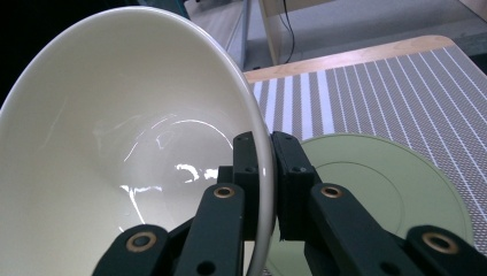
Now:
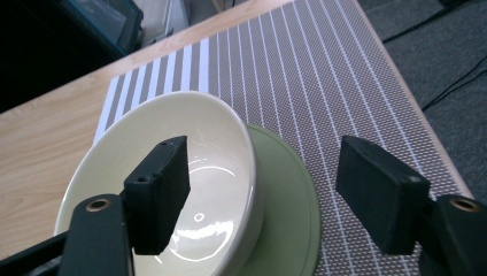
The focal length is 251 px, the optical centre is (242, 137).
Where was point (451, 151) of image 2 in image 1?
out of view
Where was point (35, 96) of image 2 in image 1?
hidden
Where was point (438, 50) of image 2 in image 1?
out of view
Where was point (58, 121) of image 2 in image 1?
hidden
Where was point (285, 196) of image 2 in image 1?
[429, 196]
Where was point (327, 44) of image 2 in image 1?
[449, 89]
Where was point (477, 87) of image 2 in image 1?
out of view
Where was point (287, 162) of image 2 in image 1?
[426, 170]
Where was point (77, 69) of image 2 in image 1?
hidden
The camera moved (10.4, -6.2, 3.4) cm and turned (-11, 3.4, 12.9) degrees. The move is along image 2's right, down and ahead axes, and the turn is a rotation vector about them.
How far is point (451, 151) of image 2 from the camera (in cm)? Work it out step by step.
Same point in image 1: out of view, so can't triangulate
Depth by eye ≈ 71.7 cm
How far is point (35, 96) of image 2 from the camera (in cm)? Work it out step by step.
Same point in image 1: hidden, so can't triangulate
Depth by eye ≈ 131.6 cm
